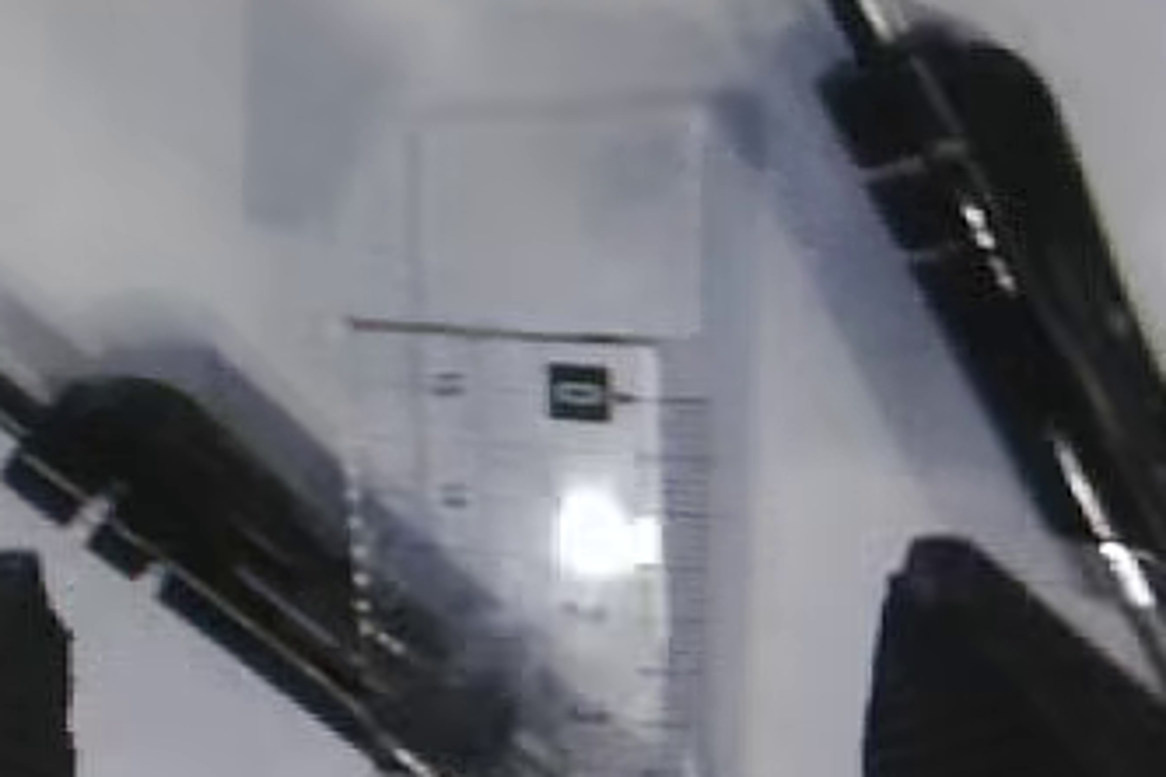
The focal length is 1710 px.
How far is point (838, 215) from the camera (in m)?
0.146
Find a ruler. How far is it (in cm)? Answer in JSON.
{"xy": [540, 456], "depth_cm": 13.8}
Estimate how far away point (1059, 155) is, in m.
0.136
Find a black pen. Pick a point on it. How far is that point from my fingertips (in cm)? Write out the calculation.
Where the fingertips would meet: at (456, 595), depth ≈ 12.1 cm
Black pen: at (950, 127), depth ≈ 13.4 cm
Ahead = object depth - fingertip depth = 13.4 - 12.1 = 1.3 cm
Right of the fingertips ≈ 3.8 cm
Down from the fingertips ≈ -3.4 cm
Total distance = √(ahead² + right² + down²) = √(1.3² + 3.8² + (-3.4)²) = 5.3 cm
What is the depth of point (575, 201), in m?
0.149
